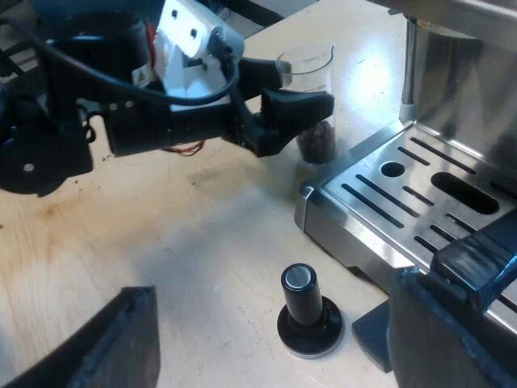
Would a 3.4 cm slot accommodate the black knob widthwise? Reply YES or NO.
NO.

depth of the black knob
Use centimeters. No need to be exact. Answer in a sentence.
The black knob appears at a camera distance of 35 cm.

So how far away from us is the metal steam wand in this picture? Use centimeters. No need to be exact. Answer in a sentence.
The range from the camera to the metal steam wand is 39 cm.

